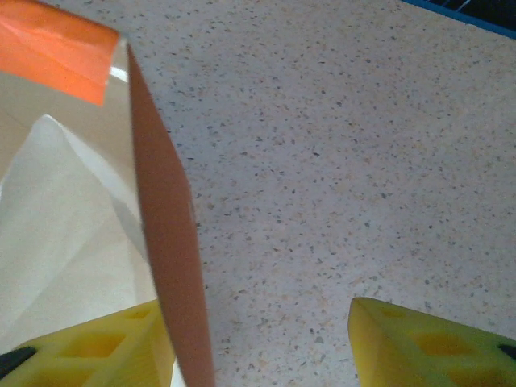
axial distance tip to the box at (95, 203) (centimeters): 8.3
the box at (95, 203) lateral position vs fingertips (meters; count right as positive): -0.091
